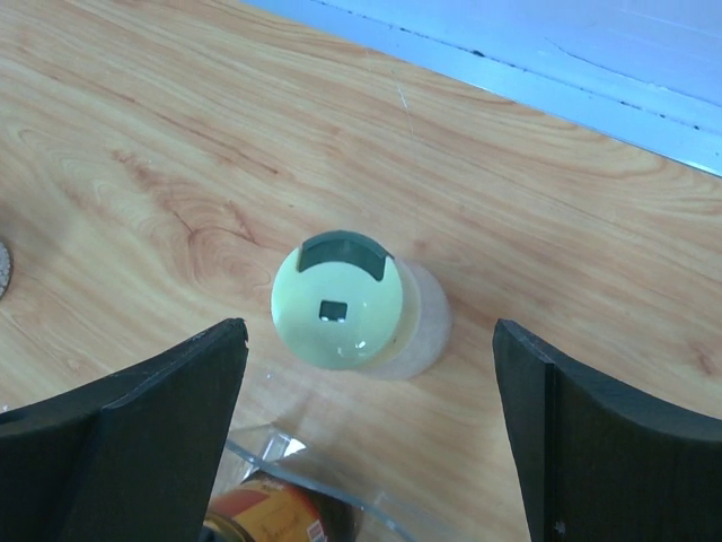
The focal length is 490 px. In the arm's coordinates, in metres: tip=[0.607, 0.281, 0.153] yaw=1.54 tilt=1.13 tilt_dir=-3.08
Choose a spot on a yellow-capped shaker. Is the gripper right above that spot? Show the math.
Yellow-capped shaker: pixel (346, 299)
Spot straight below the gripper: (375, 335)
Error right in the picture ≈ -0.009 m
Error up in the picture ≈ 0.012 m
Picture right, in the arm's axes = (cos(yaw), sin(yaw)) = (cos(1.54), sin(1.54)) = (0.031, 1.000)
Picture up, in the arm's axes = (-sin(yaw), cos(yaw)) = (-1.000, 0.031)
Move = error right × picture right + error up × picture up = -0.009 × (0.031, 1.000) + 0.012 × (-1.000, 0.031) = (-0.012, -0.009) m
New position = tip + move = (0.607, 0.281) + (-0.012, -0.009) = (0.595, 0.272) m
Distance to move = √((-0.012)² + (-0.009)²) = 0.015 m
Lined up (within 0.02 m)? 0.015 < 0.02, so yes
